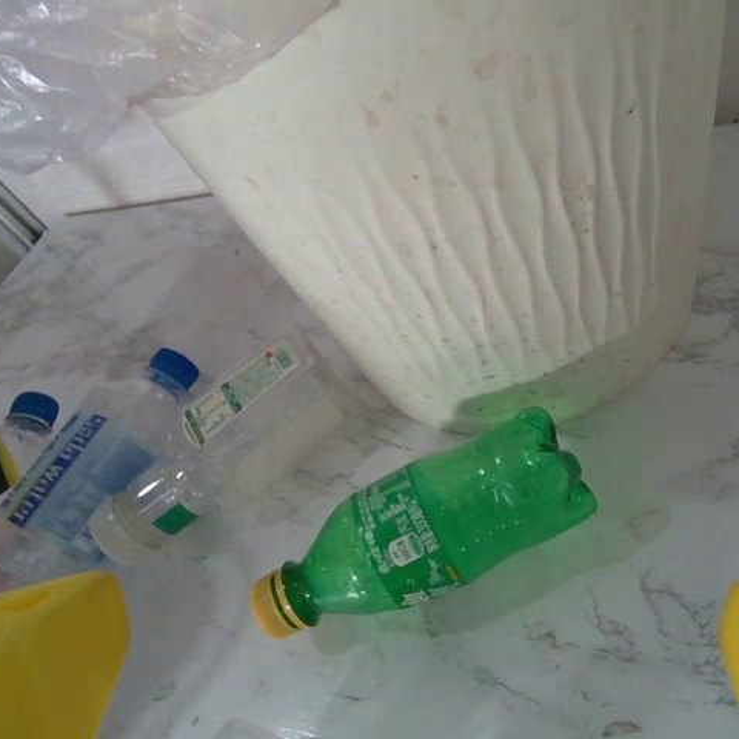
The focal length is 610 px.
Quick one: tapping the green bottle at [411, 538] to move it farther from the yellow cap at [274, 611]. right or left side, as seen in the image?
left
In the camera image, which side of the yellow cap at [274, 611], right or left, is the one nearer the gripper?
right
Suppose a half-photo thumbnail must exclude the part of the crinkled translucent plastic bag at [31, 77]. Which half, right or left, should it show?
right
